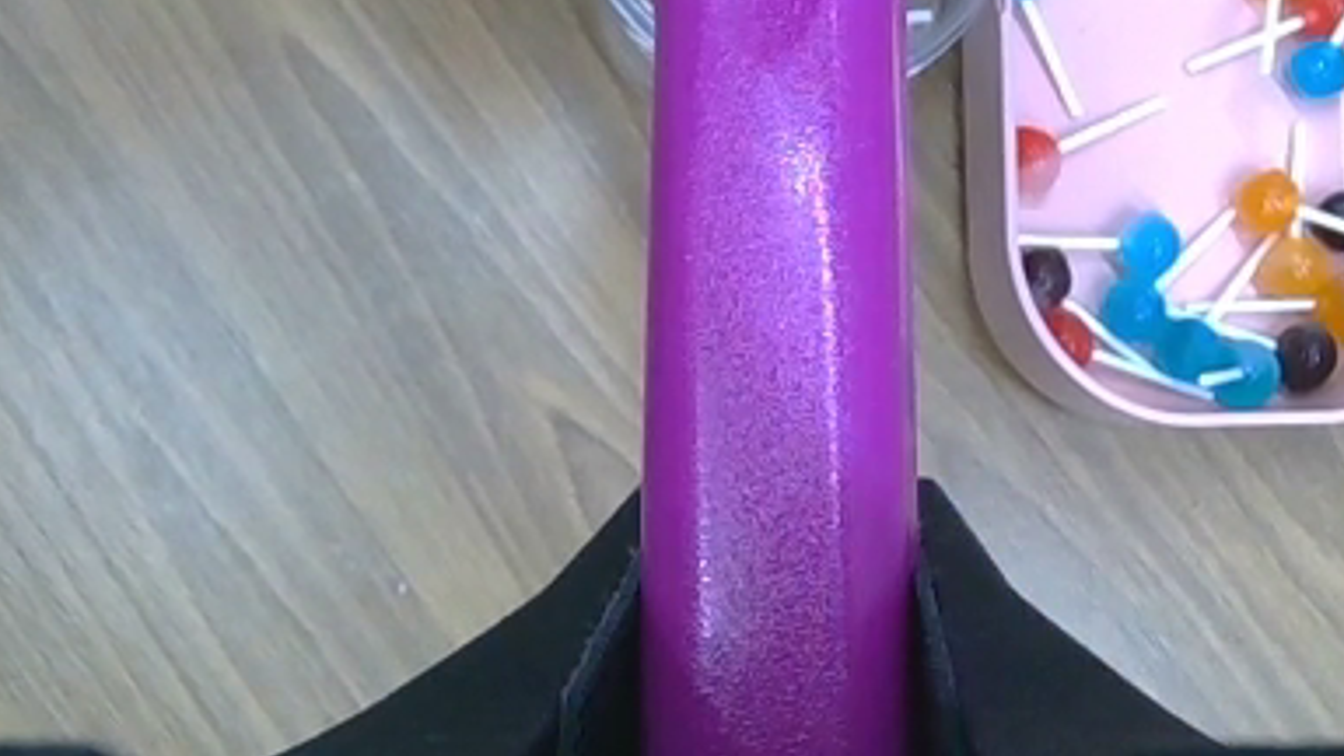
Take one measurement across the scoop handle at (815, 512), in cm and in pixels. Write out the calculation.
True size ≈ 2.1 cm
Edges: (647, 513), (916, 512)
Apparent size = sqrt((916 - 647)^2 + (513 - 512)^2) = 269 px
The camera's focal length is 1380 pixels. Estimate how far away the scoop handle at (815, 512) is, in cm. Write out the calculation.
Distance from the camera = focal length * true size / apparent size = 1380 * 2.1 / 269 = 10.8 cm
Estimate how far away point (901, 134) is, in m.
0.12
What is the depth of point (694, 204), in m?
0.11
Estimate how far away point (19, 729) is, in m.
0.27
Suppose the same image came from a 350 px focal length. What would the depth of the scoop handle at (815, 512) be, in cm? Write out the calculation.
Distance from the camera = focal length * true size / apparent size = 350 * 2.1 / 269 = 2.7 cm
